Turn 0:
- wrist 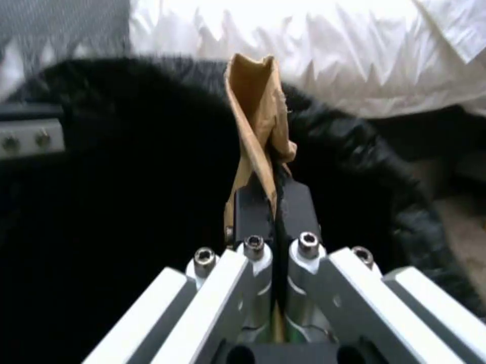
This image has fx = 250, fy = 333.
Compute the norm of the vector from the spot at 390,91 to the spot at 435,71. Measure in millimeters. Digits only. 153
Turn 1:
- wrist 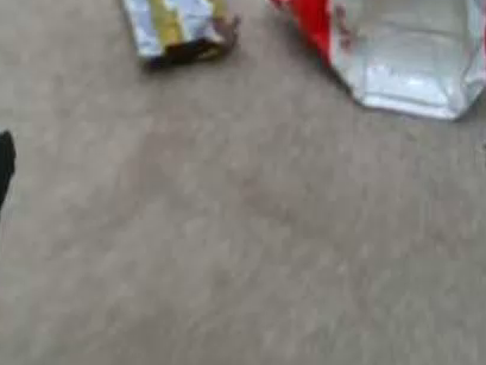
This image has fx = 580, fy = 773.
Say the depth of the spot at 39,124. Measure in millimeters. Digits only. 312
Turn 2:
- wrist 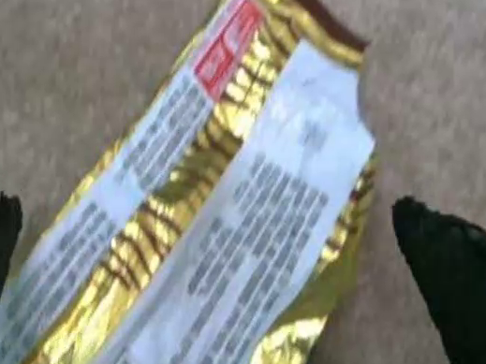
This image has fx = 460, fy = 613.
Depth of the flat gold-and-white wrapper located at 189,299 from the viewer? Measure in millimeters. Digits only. 126
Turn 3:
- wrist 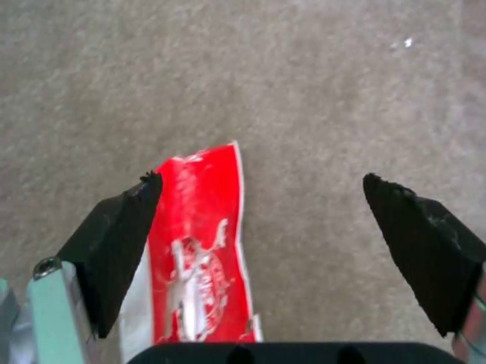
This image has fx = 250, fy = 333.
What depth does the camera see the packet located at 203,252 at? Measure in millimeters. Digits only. 169
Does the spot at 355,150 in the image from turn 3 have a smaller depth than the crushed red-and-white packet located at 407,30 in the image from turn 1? Yep
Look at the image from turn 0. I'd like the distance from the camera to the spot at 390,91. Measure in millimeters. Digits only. 657
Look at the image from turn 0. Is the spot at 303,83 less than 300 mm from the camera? Nope
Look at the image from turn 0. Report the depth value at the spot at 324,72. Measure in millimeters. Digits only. 561
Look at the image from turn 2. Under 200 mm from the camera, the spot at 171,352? Yep
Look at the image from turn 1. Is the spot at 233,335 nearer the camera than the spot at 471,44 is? Yep
